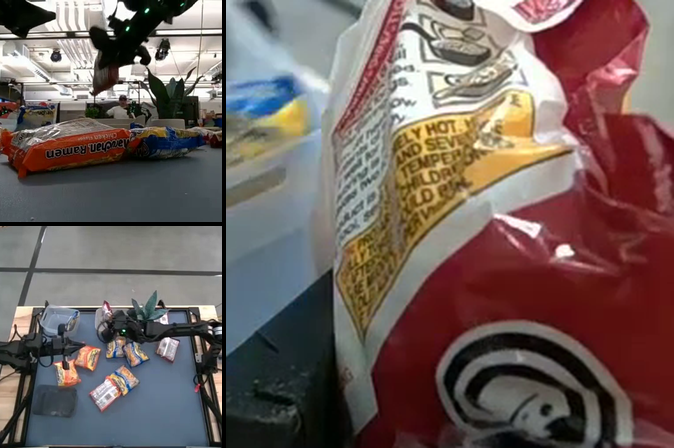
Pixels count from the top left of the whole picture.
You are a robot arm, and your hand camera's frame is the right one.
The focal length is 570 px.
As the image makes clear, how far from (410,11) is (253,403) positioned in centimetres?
6.0

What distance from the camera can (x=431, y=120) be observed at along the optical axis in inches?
2.99

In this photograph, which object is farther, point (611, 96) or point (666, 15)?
point (666, 15)

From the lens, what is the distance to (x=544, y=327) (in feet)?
0.207

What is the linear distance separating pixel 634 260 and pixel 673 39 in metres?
2.199

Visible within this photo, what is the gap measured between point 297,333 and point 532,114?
0.138ft

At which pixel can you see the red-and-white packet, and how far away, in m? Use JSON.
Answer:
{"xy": [449, 447], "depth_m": 0.071}

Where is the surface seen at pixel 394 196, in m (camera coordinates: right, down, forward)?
(-0.007, -0.004, 0.075)

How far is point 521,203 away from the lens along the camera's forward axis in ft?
0.219

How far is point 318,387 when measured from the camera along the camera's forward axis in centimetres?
6.8

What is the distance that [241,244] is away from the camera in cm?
34.4

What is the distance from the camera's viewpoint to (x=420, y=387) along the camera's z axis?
6.9 centimetres

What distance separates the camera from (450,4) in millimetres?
88

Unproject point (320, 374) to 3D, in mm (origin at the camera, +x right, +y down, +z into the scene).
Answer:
(-15, 18, 68)

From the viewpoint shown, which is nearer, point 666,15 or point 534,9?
point 534,9

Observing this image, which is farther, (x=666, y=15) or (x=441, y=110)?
(x=666, y=15)

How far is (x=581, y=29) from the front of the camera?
9.8 cm
